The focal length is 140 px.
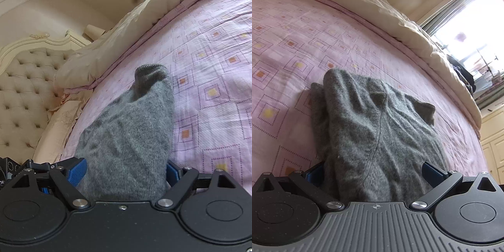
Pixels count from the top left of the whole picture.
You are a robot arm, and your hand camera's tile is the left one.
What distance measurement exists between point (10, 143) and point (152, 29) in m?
1.061

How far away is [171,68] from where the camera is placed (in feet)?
0.741

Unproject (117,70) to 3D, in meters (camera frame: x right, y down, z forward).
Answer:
(-0.034, -0.228, 0.556)

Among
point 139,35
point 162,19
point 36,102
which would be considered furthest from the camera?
point 36,102

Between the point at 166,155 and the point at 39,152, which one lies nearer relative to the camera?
the point at 166,155

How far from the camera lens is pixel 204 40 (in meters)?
0.182

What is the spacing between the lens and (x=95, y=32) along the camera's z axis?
146.9 cm

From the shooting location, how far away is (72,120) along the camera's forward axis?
0.728 m

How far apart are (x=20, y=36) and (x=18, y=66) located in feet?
1.571

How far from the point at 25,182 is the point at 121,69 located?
1.665 ft

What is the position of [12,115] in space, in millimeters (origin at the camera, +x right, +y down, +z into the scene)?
(-818, -79, 806)

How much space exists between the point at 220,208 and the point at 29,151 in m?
1.071

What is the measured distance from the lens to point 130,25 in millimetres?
454

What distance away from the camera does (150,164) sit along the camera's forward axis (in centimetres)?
10.6

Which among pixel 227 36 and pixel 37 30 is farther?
pixel 37 30

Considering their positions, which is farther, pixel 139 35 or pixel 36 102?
pixel 36 102

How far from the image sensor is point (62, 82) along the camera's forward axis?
812mm

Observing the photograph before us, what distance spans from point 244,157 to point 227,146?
0.75 inches

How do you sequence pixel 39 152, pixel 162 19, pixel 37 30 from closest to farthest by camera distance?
1. pixel 162 19
2. pixel 39 152
3. pixel 37 30

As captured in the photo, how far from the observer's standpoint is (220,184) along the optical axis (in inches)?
2.85

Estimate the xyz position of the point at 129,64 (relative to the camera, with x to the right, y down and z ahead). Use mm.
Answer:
(13, -205, 456)

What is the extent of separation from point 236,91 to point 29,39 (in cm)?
160.0

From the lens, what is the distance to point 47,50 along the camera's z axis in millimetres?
1086
